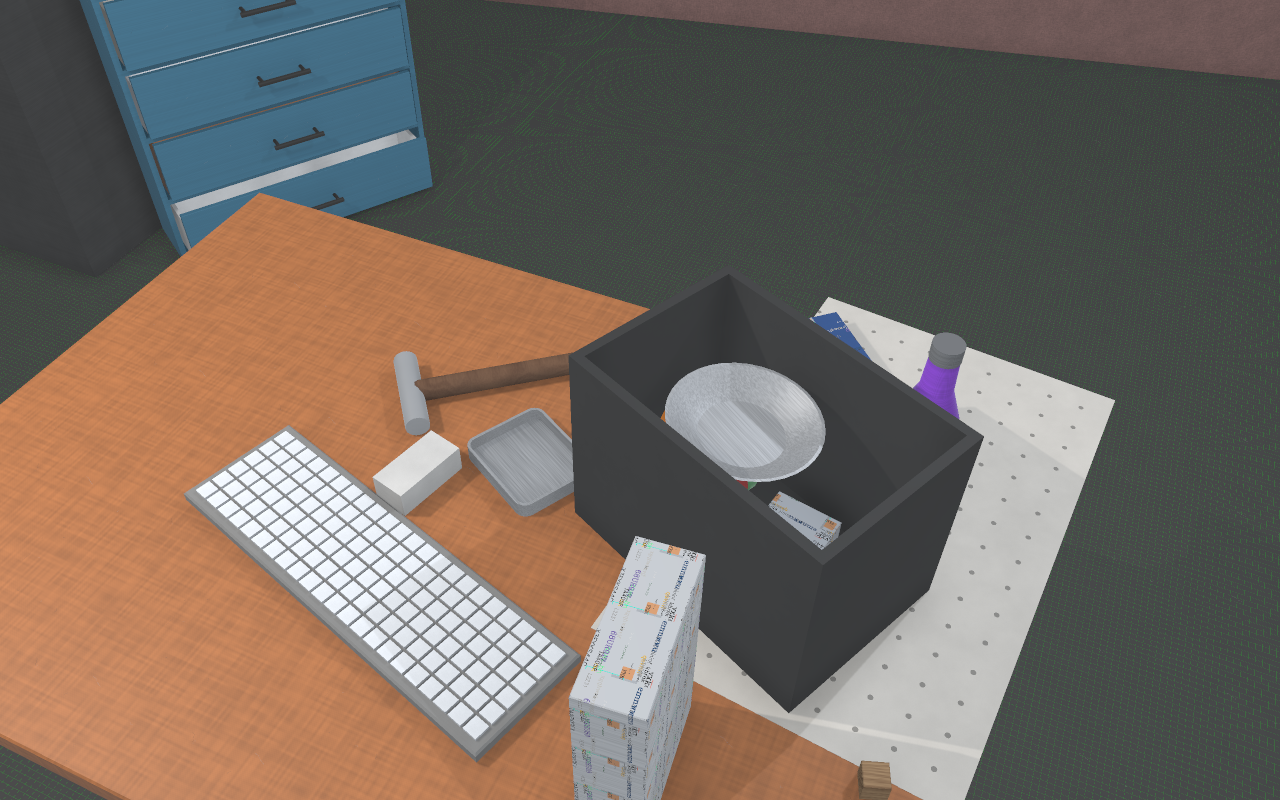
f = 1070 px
Question: Where along the depth axis is the keyboard at x=386, y=589, counting from the camera (cm)? Number only.
Answer: 101.4

Question: Which is the more distant of the tray at x=526, y=460 and the block at x=874, y=780?
Answer: tray

Question: Tell me the distance between the tray at x=526, y=460 and the keyboard at x=386, y=589. Give it in cm. Number only.
Answer: 21.3

Question: The plate at x=747, y=420 is how far from the camera (cm)? Number only.
Answer: 99.3

Question: closest to cam between the surface at x=581, y=429 and the surface at x=582, y=109?
Answer: surface at x=581, y=429

Question: how far away is the surface at x=730, y=312 from the camera in this shot
Give it in cm. Number only.
Answer: 106.2

